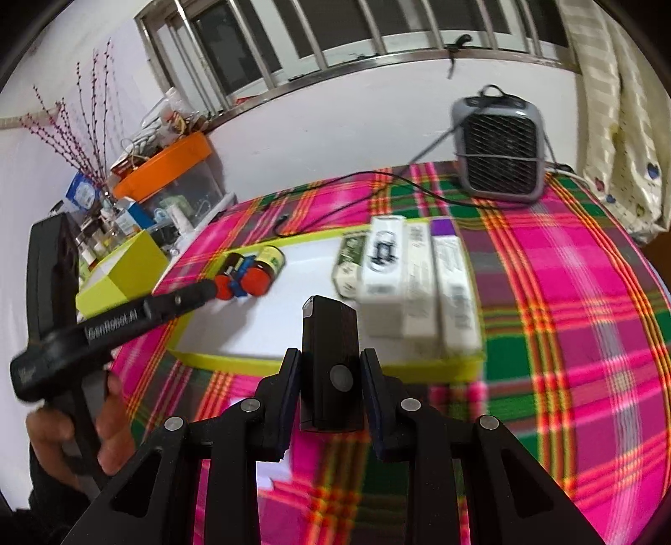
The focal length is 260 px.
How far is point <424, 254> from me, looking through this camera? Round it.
approx. 20 centimetres

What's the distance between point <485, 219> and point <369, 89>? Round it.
approx. 44 centimetres

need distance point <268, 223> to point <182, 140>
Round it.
approx. 35 centimetres

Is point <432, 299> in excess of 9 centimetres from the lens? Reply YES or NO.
YES

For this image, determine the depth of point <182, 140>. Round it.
approx. 46 centimetres

